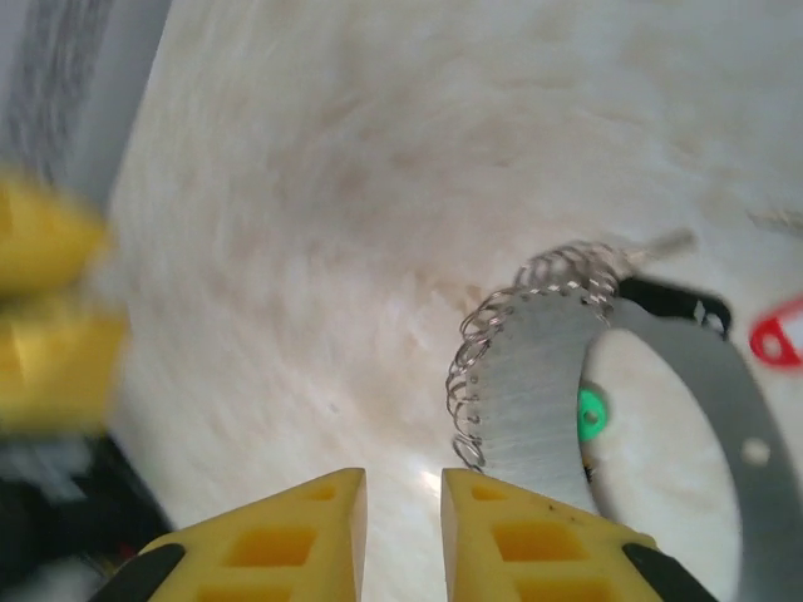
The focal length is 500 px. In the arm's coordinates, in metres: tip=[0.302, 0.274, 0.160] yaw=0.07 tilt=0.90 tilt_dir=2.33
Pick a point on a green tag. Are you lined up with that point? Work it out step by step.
Green tag: pixel (587, 411)
Spot straight below the gripper: (620, 443)
Error right in the picture ≈ -0.012 m
Error up in the picture ≈ 0.013 m
Picture right, in the arm's axes = (cos(yaw), sin(yaw)) = (cos(0.07), sin(0.07)) = (0.998, 0.070)
Picture up, in the arm's axes = (-sin(yaw), cos(yaw)) = (-0.070, 0.998)
Move = error right × picture right + error up × picture up = -0.012 × (0.998, 0.070) + 0.013 × (-0.070, 0.998) = (-0.013, 0.012) m
Goal = tip + move = (0.302, 0.274) + (-0.013, 0.012) = (0.289, 0.286) m
Distance to move = √((-0.013)² + 0.012²) = 0.018 m
Lined up (within 0.02 m)? 0.018 < 0.02, so yes
